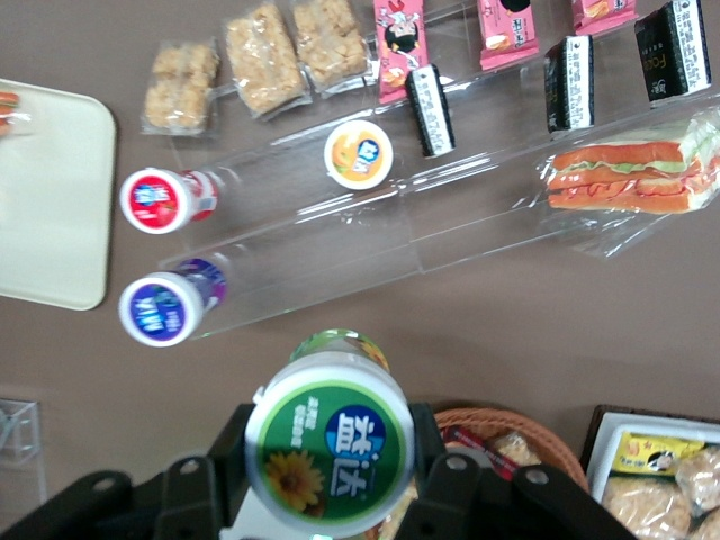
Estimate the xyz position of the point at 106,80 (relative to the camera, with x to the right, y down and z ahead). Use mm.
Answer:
(-305, -225, 507)

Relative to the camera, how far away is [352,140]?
34.7cm

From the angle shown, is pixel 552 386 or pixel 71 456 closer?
pixel 552 386

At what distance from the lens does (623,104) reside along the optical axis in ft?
1.60

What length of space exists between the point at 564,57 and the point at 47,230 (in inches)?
24.09

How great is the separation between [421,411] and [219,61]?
493 mm

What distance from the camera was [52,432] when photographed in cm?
60.9

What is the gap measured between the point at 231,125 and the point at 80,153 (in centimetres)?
19.1

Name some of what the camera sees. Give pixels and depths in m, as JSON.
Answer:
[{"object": "green label", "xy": [329, 450], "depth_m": 0.132}]

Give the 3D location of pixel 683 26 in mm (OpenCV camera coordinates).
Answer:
(257, -197, 347)

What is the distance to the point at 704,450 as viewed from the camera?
54.6cm

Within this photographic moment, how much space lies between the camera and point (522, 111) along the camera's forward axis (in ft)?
1.64

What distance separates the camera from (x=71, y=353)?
22.93 inches

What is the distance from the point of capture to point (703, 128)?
276 millimetres

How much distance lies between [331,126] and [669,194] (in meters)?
0.35

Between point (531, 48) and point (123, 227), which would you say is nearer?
point (531, 48)

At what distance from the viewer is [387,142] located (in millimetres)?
348

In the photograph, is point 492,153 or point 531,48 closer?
point 531,48
